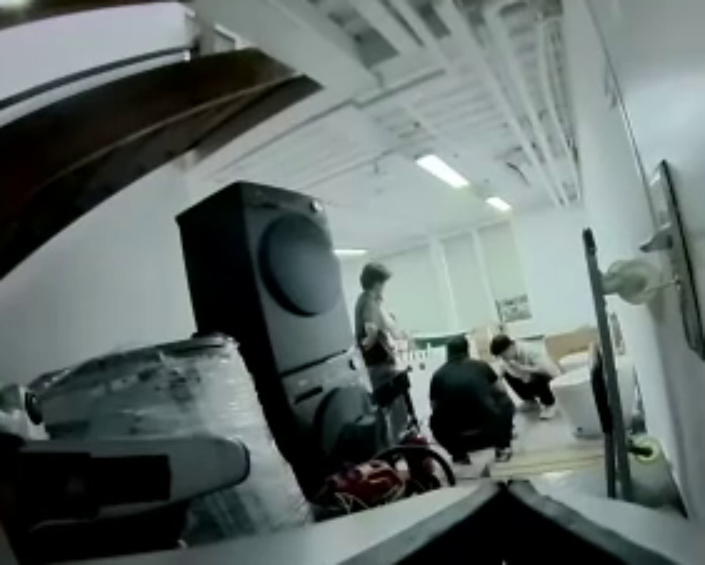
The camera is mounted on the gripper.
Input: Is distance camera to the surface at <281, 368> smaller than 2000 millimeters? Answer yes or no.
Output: yes
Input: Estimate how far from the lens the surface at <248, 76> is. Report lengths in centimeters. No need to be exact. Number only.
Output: 167
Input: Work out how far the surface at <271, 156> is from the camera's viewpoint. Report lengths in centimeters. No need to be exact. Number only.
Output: 319
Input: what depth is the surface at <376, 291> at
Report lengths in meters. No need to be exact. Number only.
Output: 3.01
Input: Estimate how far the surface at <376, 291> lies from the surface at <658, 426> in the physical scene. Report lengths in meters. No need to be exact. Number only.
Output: 2.20
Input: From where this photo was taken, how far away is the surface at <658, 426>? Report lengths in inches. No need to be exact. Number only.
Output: 47
